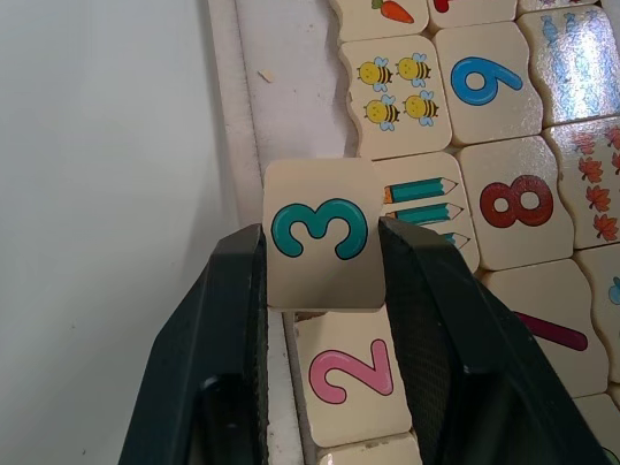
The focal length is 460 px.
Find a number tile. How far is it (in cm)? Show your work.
Location: (549, 295)
Opposite edges: (524, 267), (607, 372)
Size in the image = √((607 - 524)² + (372 - 267)²) = 134 px
Real size ≈ 3.5 cm
Depth = focal length × real size / size in the image = 460 × 3.5 / 134 = 12.0 cm
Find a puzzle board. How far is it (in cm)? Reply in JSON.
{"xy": [293, 116], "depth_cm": 13.3}
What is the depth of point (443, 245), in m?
0.080
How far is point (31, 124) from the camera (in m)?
0.132
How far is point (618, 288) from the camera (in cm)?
12.6
